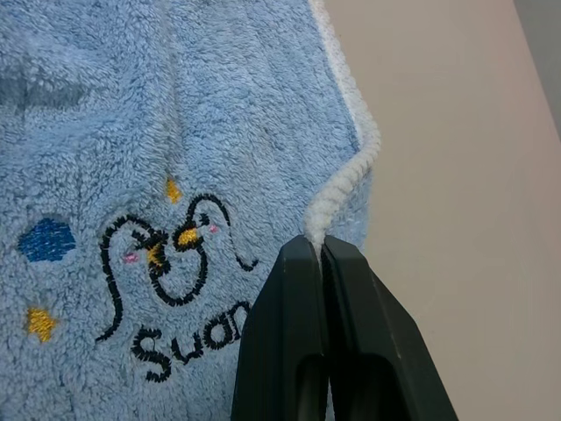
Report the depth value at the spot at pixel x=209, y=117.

~11.9cm.

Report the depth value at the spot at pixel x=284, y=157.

~13.2cm.

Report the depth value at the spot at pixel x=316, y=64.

~15.2cm.

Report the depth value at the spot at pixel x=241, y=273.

~11.6cm.

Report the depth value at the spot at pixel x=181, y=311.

~10.6cm.

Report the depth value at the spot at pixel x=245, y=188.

~12.1cm.

